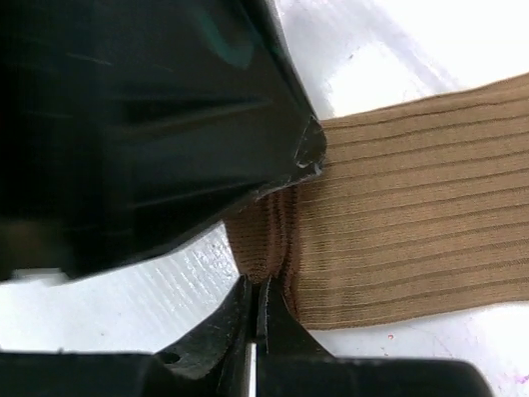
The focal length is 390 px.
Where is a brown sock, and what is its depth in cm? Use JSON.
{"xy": [442, 207], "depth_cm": 14.1}
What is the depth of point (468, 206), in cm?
13.9
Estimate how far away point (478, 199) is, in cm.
13.9
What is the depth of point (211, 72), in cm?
8.0
